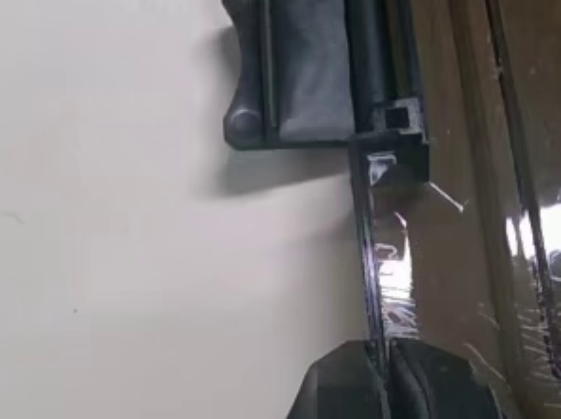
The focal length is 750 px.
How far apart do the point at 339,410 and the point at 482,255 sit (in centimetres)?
4.1

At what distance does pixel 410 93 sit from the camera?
0.367ft

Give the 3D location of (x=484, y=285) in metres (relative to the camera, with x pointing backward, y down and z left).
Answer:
(-0.104, 0.011, -0.029)

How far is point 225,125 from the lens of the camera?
0.118 meters

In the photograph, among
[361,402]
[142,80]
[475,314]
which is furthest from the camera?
[142,80]

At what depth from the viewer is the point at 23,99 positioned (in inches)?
5.23

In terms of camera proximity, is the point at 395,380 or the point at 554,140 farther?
the point at 554,140

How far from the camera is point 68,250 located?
0.391ft

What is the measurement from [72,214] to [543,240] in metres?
0.073

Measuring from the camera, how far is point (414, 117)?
0.108 m

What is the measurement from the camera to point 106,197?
0.401ft

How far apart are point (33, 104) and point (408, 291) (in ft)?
0.238

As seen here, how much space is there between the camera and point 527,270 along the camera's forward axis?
0.104 metres

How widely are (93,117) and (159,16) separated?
0.022 meters

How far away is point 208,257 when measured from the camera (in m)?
0.114

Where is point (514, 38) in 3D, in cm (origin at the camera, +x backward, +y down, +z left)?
(-12.1, -2.7, -3.7)

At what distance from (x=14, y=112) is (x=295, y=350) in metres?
0.066

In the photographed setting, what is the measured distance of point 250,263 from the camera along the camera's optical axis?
0.112m

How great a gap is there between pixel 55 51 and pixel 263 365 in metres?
0.069

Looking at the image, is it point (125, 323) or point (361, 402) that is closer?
point (361, 402)

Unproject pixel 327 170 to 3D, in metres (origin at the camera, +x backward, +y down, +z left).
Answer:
(-0.115, -0.006, -0.007)

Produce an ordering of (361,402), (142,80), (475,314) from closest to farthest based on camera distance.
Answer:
(361,402) < (475,314) < (142,80)

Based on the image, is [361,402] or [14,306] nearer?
[361,402]
